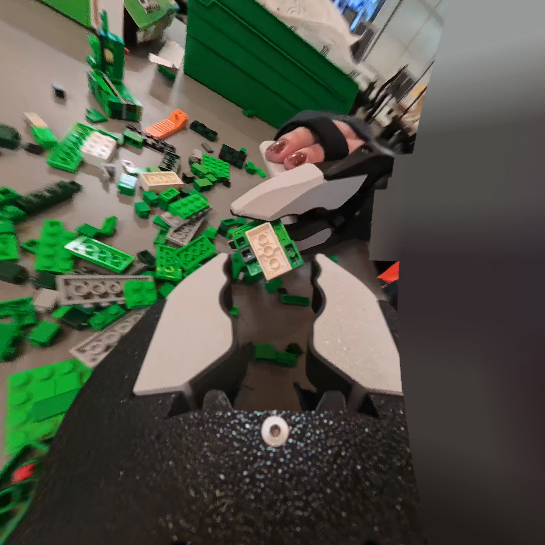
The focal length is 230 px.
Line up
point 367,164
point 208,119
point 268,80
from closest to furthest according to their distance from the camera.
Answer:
1. point 367,164
2. point 208,119
3. point 268,80

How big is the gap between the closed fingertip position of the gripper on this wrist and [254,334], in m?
0.067

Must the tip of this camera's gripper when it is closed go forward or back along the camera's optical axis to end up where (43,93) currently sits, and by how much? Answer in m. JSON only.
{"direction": "forward", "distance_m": 0.066}

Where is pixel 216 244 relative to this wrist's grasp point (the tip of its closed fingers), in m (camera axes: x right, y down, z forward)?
(-0.051, -0.017, 0.067)

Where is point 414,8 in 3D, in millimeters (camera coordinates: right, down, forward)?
(2581, -4798, 4163)

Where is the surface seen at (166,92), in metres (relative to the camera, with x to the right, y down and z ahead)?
(-0.148, -0.251, 0.319)

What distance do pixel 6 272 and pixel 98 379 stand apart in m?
0.111

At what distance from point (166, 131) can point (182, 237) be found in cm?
15.5

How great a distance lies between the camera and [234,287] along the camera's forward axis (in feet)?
0.632

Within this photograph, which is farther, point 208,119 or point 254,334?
point 208,119

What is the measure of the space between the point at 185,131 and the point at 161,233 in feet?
0.591

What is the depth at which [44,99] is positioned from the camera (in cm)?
20.6

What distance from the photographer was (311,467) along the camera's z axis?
0.045 m

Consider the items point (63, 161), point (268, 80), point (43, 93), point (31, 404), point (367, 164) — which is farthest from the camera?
point (268, 80)

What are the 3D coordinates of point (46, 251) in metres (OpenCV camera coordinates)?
(-0.132, -0.013, 0.133)

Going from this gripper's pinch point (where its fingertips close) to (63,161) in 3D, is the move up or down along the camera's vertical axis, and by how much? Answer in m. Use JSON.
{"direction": "up", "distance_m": 0.076}

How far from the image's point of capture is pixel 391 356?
7.1 cm

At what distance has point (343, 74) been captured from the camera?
370 mm

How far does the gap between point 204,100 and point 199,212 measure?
279 millimetres

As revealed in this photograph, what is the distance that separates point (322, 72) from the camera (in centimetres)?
37.0

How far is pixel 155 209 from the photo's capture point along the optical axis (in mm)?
198

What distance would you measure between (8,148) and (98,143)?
55 mm

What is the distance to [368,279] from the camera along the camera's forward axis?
29.9cm

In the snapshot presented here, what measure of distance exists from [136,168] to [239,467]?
0.242 m

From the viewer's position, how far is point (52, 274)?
0.423 ft

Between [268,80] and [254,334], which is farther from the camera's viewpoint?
[268,80]

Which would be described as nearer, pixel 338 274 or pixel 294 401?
pixel 338 274
